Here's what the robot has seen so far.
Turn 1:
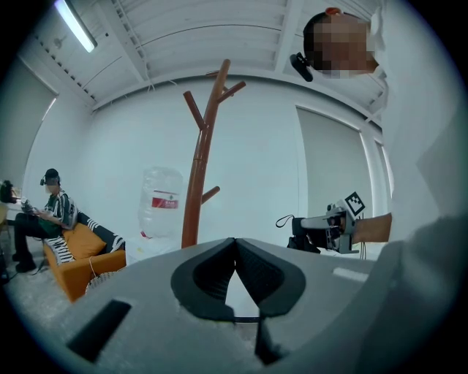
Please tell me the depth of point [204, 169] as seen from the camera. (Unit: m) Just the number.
0.230

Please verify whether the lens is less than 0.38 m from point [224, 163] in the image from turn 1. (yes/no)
No

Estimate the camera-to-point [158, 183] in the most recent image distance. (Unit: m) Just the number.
0.593

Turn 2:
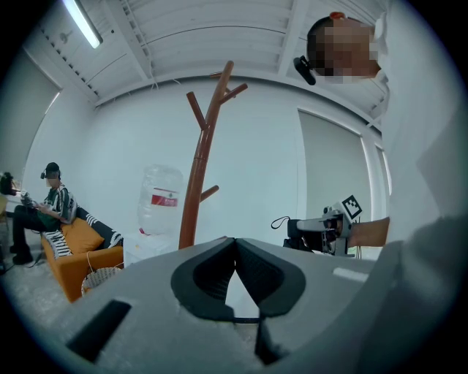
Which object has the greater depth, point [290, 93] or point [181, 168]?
point [290, 93]

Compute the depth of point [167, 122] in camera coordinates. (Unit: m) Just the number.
1.054

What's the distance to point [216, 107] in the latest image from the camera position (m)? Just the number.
0.262

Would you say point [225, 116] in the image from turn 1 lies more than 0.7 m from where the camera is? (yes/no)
Yes

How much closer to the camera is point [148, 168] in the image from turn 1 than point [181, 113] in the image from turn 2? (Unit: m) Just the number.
0.480

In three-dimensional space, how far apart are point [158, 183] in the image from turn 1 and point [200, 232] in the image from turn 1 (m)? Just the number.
0.471

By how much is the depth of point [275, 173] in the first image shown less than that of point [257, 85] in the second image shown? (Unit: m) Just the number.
0.288

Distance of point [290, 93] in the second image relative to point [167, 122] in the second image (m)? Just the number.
1.672

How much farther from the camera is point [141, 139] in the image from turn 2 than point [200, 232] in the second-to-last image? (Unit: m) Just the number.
0.210

